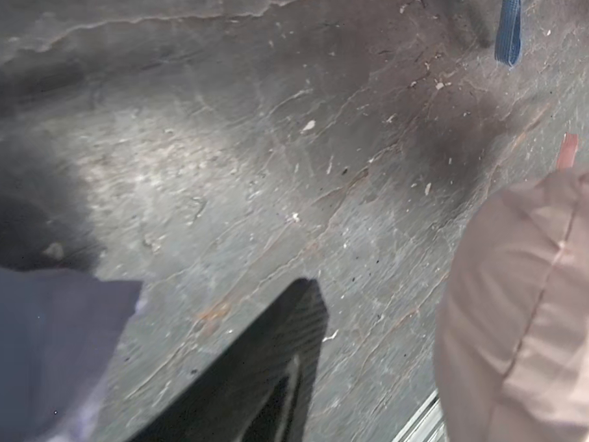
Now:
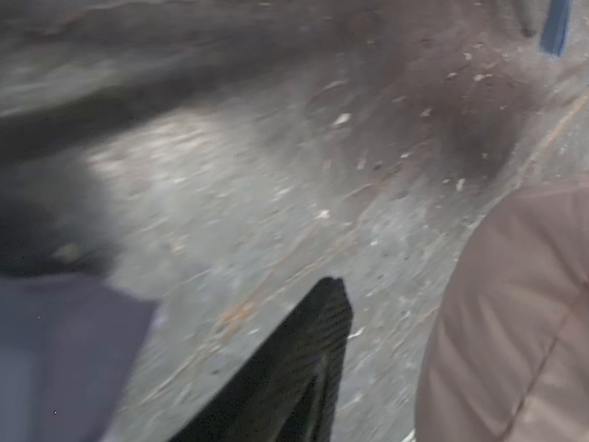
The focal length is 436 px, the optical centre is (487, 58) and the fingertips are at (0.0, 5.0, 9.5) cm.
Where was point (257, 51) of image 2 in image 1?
[227, 63]
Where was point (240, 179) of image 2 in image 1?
[214, 182]
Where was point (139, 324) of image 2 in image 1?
[126, 301]
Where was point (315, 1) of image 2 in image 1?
[280, 18]
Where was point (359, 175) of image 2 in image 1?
[327, 180]
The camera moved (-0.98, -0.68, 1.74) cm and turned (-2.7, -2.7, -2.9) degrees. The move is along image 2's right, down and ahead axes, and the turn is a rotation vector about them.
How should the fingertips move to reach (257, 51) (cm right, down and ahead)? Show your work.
Same point in image 1: (227, 63)
Lens distortion: small
Corrected for the turn = (227, 63) rotated by (2.7, 2.7, 2.9) degrees = (254, 30)
Shift in y = 30 − 51 = -21 px
Pixels from centre = 30 − 58 = -28 px
Depth = (focal length × move down − pixels from centre × move ahead) ÷ shift = (436 × (-0.68) − (-28) × 1.74) ÷ (-21) = (-296.48 − (-48.72)) ÷ (-21) = -247.76 ÷ (-21) = 11.8 cm
Right of the camera = (x − centre x) × depth ÷ focal length = (257 − 487) × 11.8 ÷ 436 = -6.2 cm
Down from the camera = (y − centre y) × depth ÷ focal length = (51 − 58) × 11.8 ÷ 436 = -0.2 cm
Offset = (right, down, depth) − fingertips = (-6.2, -0.2, 11.8) − (0.0, 5.0, 9.5) = (-6.2, -5.2, 2.3) cm
Between the fingers? no
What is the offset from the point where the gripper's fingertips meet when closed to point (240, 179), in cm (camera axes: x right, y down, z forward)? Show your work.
Same point in image 1: (214, 182)
Lens distortion: small
Corrected for the turn = (214, 182) rotated by (2.7, 2.7, 2.9) degrees = (240, 144)
Shift in y = 144 − 179 = -35 px
Pixels from centre = 144 − 58 = 86 px
Depth = (focal length × move down − pixels from centre × move ahead) ÷ shift = (436 × (-0.68) − 86 × 1.74) ÷ (-35) = (-296.48 − 149.64) ÷ (-35) = -446.12 ÷ (-35) = 12.7 cm
Right of the camera ≈ -7.2 cm
Down from the camera ≈ 3.3 cm
Offset = (right, down, depth) − fingertips = (-7.2, 3.3, 12.7) − (0.0, 5.0, 9.5) = (-7.2, -1.7, 3.2) cm
Between the fingers? no
